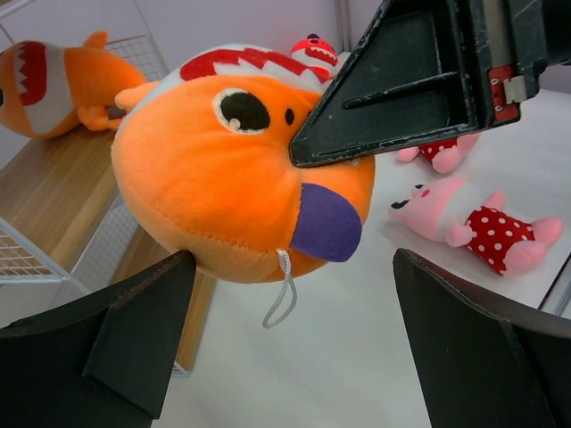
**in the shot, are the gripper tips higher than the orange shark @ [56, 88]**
No

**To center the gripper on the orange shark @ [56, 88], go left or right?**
Left

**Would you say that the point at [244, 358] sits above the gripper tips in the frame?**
No

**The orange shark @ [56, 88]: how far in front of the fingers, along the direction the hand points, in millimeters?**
280 millimeters

